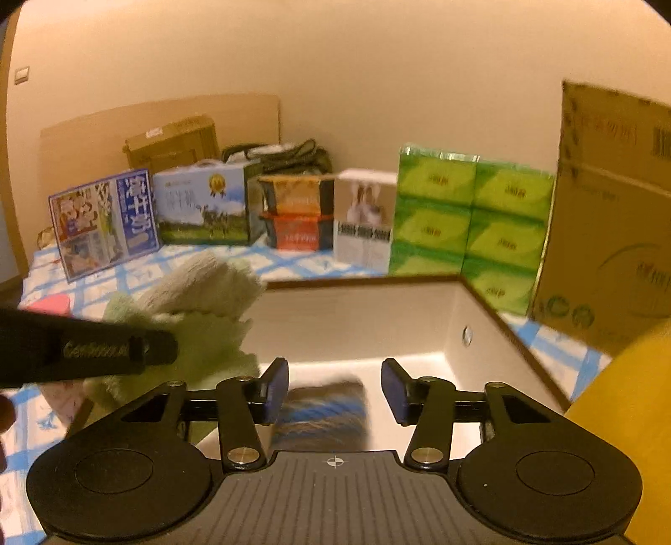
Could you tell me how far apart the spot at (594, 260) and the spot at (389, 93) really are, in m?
I'd say 1.064 m.
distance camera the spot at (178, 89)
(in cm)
Maybe 119.5 cm.
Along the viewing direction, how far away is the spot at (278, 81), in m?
That's 1.513 m.
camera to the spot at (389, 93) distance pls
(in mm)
The depth is 1078 mm.
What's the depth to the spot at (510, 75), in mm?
I'd estimate 713 mm.
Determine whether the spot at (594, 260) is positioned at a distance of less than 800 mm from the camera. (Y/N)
Y.
